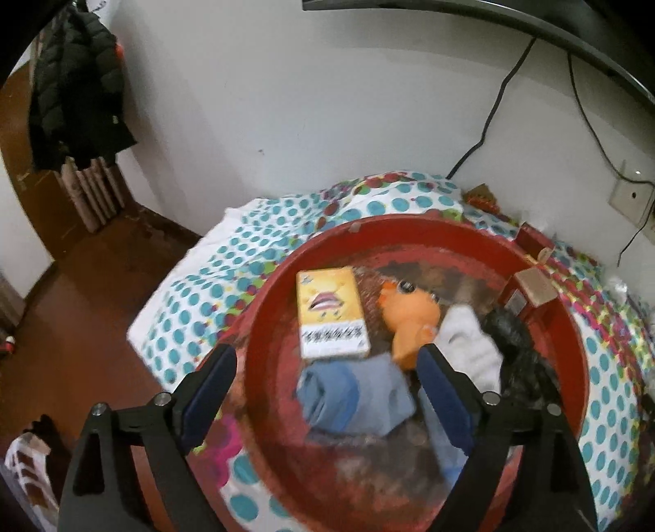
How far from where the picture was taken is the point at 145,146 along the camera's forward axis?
0.899 metres

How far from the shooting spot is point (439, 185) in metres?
0.348

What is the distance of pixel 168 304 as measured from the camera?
39.4 cm

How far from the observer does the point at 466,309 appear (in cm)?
15.1

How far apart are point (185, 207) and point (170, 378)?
99.4cm

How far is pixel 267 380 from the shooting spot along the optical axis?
19.3 cm

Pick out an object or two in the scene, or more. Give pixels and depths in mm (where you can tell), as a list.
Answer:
- dark jacket (78, 90)
- orange toy (409, 319): 184 mm
- yellow box (332, 313): 202 mm
- rolled blue sock (352, 393): 143 mm
- round red basin (270, 303): 216 mm
- white sock (467, 348): 130 mm

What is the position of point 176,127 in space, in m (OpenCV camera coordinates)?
(-0.540, -0.545, 0.670)

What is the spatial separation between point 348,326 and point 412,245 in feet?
0.498

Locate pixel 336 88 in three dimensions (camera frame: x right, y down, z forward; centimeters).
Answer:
(1.8, -34.0, 36.0)

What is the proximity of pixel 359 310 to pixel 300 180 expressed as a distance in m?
0.457

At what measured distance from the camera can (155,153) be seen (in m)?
0.885

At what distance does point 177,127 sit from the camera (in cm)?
67.0

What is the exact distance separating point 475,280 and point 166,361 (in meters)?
0.464

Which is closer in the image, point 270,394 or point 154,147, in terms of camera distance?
point 270,394

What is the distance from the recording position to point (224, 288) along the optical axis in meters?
0.387

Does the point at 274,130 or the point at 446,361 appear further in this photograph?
the point at 274,130

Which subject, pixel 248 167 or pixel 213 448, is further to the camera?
pixel 248 167
